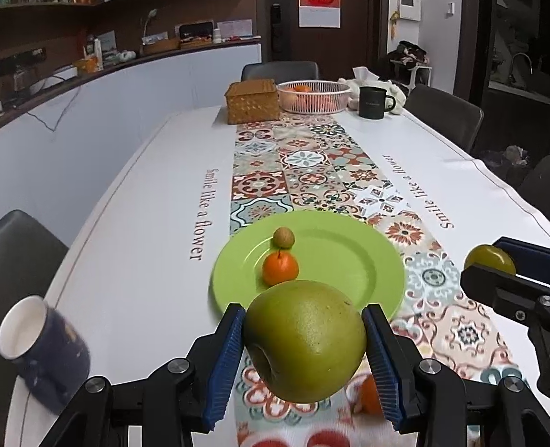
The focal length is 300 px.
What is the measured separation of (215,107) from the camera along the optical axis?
3.537ft

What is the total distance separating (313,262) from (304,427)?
20.2cm

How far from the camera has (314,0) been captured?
1820 mm

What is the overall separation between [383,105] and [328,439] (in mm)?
902

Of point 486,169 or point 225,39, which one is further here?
point 225,39

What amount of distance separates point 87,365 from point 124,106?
177.7 cm

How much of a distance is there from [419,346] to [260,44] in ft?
6.287

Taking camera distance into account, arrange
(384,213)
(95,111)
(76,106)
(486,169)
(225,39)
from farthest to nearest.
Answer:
(225,39) → (95,111) → (76,106) → (486,169) → (384,213)

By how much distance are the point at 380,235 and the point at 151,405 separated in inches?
13.81

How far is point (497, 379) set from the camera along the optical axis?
0.202m

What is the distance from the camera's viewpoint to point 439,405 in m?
0.056

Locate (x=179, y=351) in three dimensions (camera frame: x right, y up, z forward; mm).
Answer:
(-102, -131, 275)

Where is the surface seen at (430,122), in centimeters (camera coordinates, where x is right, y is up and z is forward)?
(49.7, 33.7, 82.1)

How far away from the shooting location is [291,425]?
0.208m

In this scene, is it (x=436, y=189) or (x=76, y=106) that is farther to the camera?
(x=76, y=106)

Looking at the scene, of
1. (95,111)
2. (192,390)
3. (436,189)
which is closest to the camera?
(192,390)

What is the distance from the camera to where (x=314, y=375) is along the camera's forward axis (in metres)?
0.087

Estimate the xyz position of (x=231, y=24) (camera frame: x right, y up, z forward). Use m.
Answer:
(-0.337, 1.402, 1.723)

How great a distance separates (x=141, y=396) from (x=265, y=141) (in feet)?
2.288

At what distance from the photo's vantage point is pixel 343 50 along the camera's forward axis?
208.4 centimetres

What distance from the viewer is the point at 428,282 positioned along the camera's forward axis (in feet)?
1.048

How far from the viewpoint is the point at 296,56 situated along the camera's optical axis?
210.5cm

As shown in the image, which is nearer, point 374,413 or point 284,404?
point 374,413
